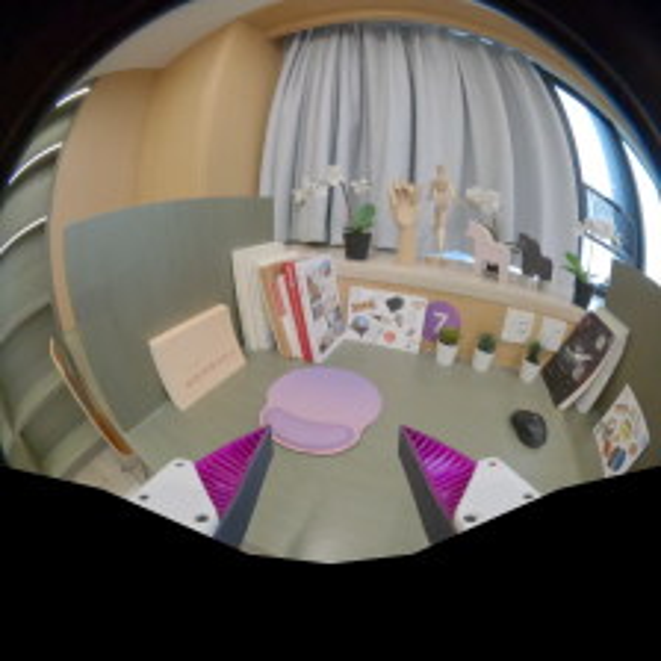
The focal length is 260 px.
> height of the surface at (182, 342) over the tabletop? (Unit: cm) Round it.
12 cm.
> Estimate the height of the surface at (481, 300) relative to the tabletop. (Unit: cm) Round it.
17 cm.
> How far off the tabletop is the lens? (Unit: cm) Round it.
35 cm.
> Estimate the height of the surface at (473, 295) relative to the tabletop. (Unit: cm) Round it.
18 cm.
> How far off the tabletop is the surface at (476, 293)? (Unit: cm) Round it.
19 cm.
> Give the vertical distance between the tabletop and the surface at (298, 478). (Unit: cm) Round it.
0 cm.
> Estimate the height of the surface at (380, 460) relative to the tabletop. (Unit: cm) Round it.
0 cm.
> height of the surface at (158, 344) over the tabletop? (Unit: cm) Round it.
14 cm.
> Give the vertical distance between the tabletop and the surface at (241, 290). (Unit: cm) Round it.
17 cm.
